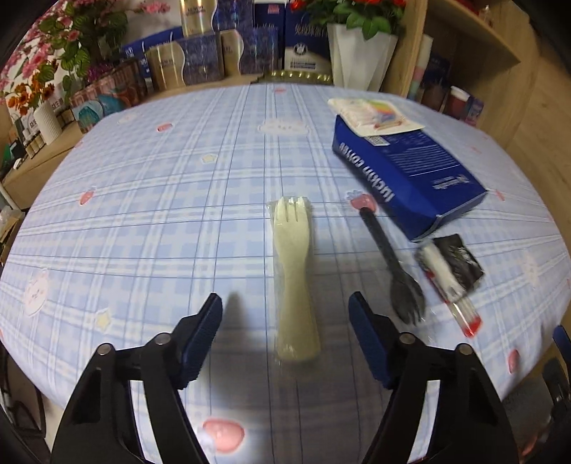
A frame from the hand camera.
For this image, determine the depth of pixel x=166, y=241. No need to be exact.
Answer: 16 centimetres
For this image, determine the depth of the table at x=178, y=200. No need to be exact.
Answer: 18 centimetres
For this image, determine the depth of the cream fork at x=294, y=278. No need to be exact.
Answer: 13 centimetres
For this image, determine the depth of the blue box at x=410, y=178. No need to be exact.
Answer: 15 centimetres
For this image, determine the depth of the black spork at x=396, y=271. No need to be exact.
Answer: 15 centimetres
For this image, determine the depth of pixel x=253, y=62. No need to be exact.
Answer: 51 centimetres
